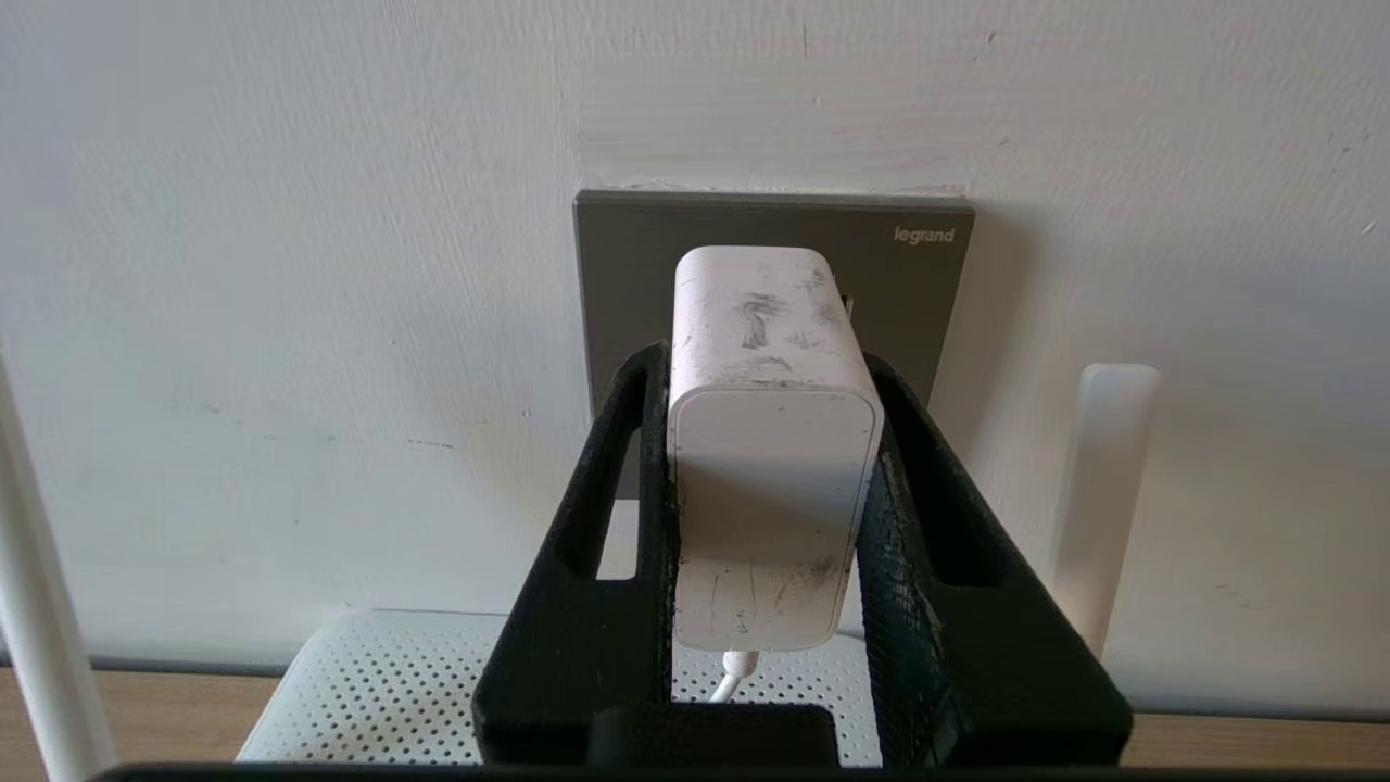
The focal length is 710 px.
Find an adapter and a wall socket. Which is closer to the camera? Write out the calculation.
Adapter: at (774, 434), depth ≈ 9.9 cm
Wall socket: at (923, 282), depth ≈ 16.6 cm
Comparison: 9.9 < 16.6
Closer: adapter
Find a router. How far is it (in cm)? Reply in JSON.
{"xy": [370, 685], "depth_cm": 22.9}
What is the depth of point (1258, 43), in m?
0.14
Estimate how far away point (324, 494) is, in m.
0.23
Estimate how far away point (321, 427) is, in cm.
21.0
